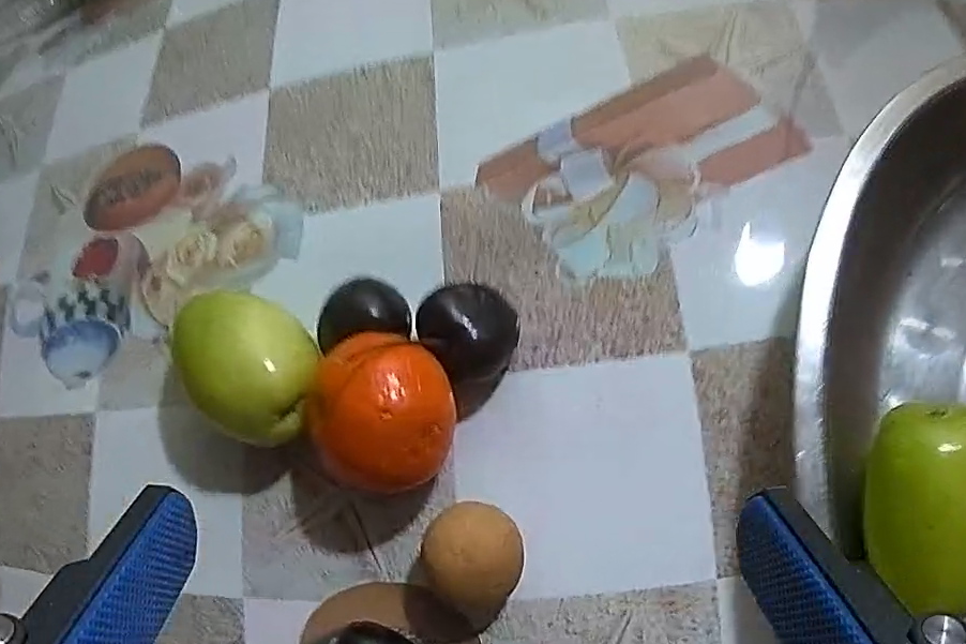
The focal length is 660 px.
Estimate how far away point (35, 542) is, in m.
0.196
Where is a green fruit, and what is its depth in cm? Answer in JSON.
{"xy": [247, 360], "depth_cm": 16.3}
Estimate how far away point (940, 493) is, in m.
0.111
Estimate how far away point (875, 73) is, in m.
0.182
